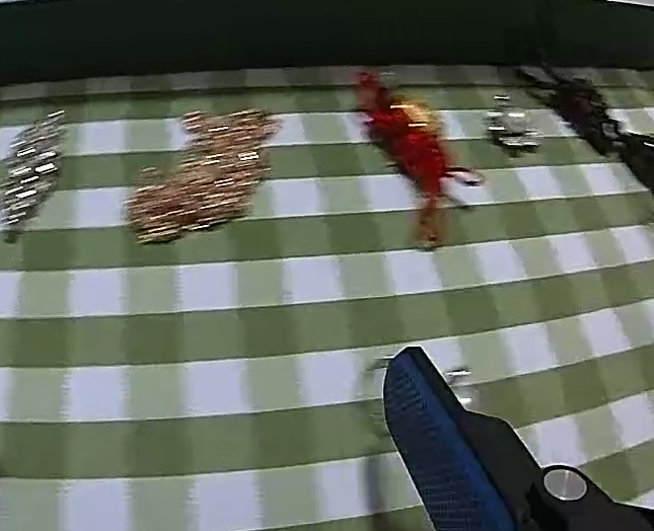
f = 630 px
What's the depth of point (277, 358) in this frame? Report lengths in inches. 6.1 in
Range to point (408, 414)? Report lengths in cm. 11.1 cm
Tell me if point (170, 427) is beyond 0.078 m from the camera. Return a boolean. true
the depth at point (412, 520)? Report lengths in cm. 13.8 cm
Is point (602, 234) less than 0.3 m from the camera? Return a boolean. true
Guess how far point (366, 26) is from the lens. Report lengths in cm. 20.9 cm
